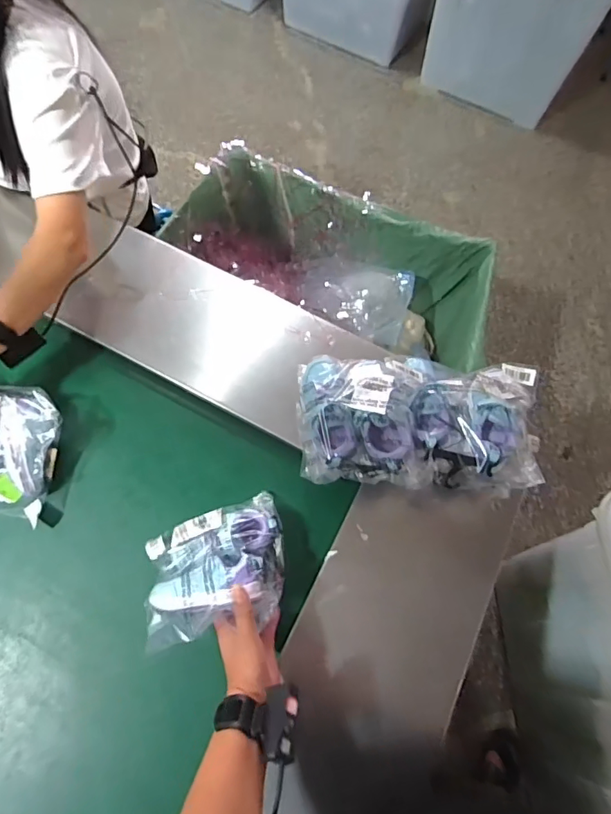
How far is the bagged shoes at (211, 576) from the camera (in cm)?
67.9
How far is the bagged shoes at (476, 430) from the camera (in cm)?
73.4
